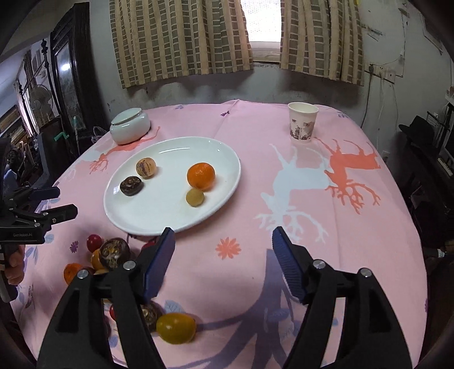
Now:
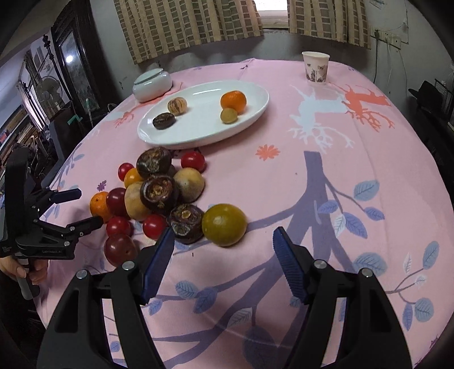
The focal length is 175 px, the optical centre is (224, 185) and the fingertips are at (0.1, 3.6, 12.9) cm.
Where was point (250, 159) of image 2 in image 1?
[208, 256]
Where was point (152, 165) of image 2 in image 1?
[111, 263]
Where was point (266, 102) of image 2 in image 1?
[236, 180]
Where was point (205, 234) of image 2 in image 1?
[158, 333]
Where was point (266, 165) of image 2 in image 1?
[223, 266]
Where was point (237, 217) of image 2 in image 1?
[186, 327]
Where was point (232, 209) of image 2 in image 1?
[181, 321]
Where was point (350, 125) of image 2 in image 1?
[328, 208]
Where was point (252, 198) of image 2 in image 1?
[206, 301]
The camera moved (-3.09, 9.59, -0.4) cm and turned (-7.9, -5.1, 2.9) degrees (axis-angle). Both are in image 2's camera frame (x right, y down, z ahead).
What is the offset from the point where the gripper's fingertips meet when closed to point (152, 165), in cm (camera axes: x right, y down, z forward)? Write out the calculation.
Same point in image 1: (111, 263)
Lens distortion: too large to triangulate
Depth by eye ≈ 18.6 cm
Right of the camera ≈ -8.2 cm
Down from the camera ≈ -2.2 cm
From the fingertips = (right, down, depth) − fingertips = (-8.2, -2.2, 18.6) − (0.1, 3.6, 12.9) = (-8.3, -5.8, 5.7) cm
Between the fingers? no
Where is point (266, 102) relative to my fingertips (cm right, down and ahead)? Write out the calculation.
Same point in image 1: (236, 180)
Lens distortion: too large to triangulate
Depth by eye ≈ 25.6 cm
Right of the camera ≈ 6.7 cm
Down from the camera ≈ -13.4 cm
From the fingertips = (right, down, depth) − fingertips = (6.7, -13.4, 25.6) − (0.1, 3.6, 12.9) = (6.6, -17.0, 12.7) cm
Between the fingers? no
